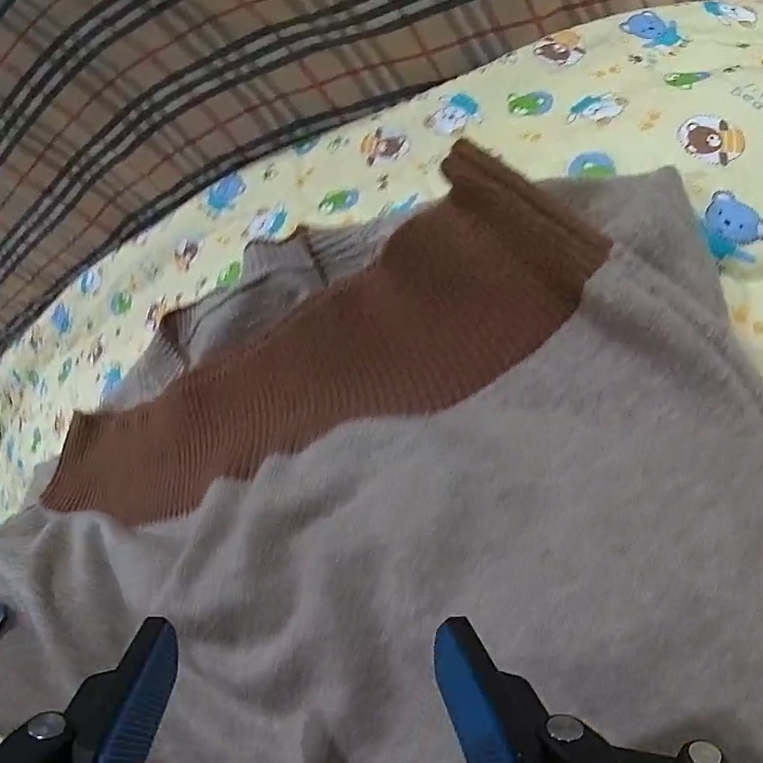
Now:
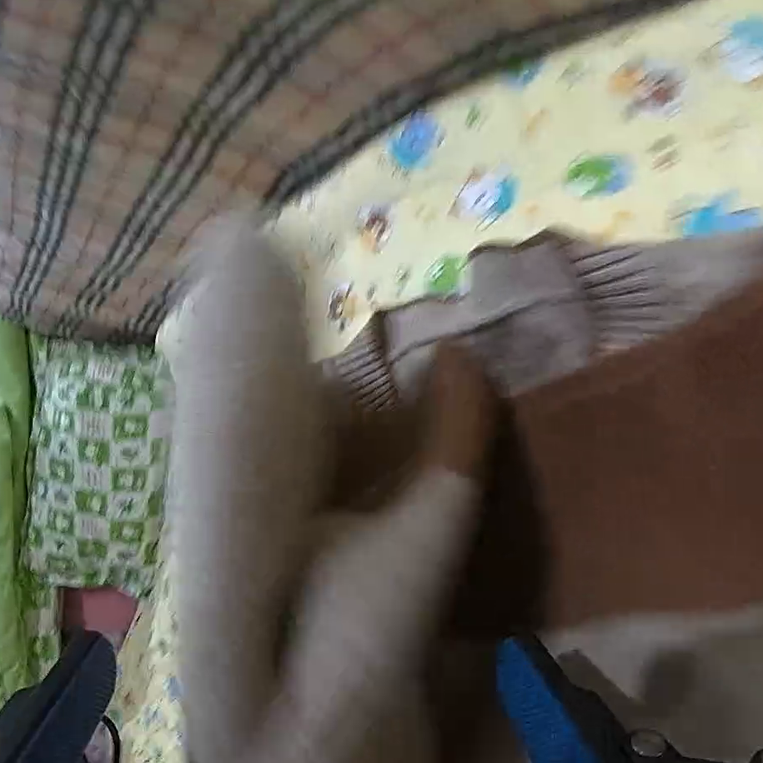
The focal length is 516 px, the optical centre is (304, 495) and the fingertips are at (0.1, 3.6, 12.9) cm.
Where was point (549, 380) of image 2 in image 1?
[284, 317]
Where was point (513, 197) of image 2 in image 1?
[283, 221]
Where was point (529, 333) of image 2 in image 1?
[276, 289]
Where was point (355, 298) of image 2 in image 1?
[167, 303]
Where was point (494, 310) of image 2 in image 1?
[256, 275]
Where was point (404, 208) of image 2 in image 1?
[210, 238]
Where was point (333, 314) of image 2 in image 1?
[149, 319]
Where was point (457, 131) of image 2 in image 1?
[255, 184]
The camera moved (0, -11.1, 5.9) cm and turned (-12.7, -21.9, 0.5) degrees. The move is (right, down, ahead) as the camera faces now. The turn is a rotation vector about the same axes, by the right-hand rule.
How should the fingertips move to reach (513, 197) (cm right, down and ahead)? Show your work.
Match in image 1: (283, 221)
Lens distortion: significant, but it mostly cancels in the depth
With the camera's turn undone = (283, 221) rotated by (12.7, 21.9, -0.5) degrees = (499, 24)
Disparity in y = 24 - 197 = -173 px
Pixels from centre = 24 - 495 = -471 px
Depth = (focal length * move down - pixels from centre * move ahead) / disparity = (516 * (-11.1) - (-471) * 5.9) / (-173) = (-5727.6 - (-2778.9)) / (-173) = -2948.7 / (-173) = 17.0 cm
Right of the camera ~ 8.5 cm
Down from the camera ~ -12.0 cm
From the fingertips = (right, down, depth) - fingertips = (8.5, -12.0, 17.0) - (0.1, 3.6, 12.9) = (8.4, -15.6, 4.1) cm
Would closing now pinch that exact spot? no
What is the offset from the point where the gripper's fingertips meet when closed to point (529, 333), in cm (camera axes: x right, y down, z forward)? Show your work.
Match in image 1: (276, 289)
Lens distortion: significant, but it mostly cancels in the depth
With the camera's turn undone = (276, 289) rotated by (12.7, 21.9, -0.5) degrees = (488, 121)
Disparity in y = 121 - 333 = -212 px
Pixels from centre = 121 - 495 = -374 px
Depth = (focal length * move down - pixels from centre * move ahead) / disparity = (516 * (-11.1) - (-374) * 5.9) / (-212) = (-5727.6 - (-2206.6)) / (-212) = -3521 / (-212) = 16.6 cm
Right of the camera ~ 8.1 cm
Down from the camera ~ -5.8 cm
From the fingertips = (right, down, depth) - fingertips = (8.1, -5.8, 16.6) - (0.1, 3.6, 12.9) = (8.0, -9.4, 3.7) cm
Would closing now pinch that exact spot? no
